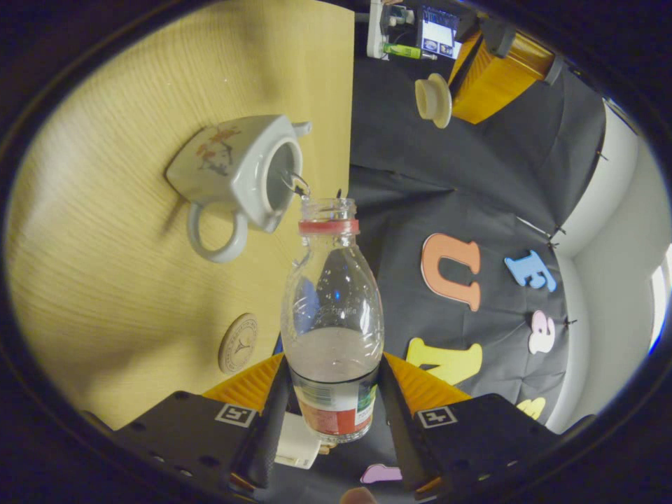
Question: Quick check: how far is the point at [330, 320] from the point at [348, 217]? Report lengths in metres. Answer in a sentence.
Answer: It's about 0.058 m.

Question: Quick check: how far is the point at [519, 301] from the point at [436, 361]? Report lengths in metres. Answer in a sentence.
Answer: It's about 0.612 m.

Question: Quick check: how far is the point at [472, 278] from the point at [355, 339]? Report lengths in metres. Answer in a sentence.
Answer: It's about 0.954 m.

Question: What distance separates the point at [472, 278] from the camera? Report lengths in metres. Answer in a sentence.
Answer: The camera is 0.851 m from the point at [472, 278].

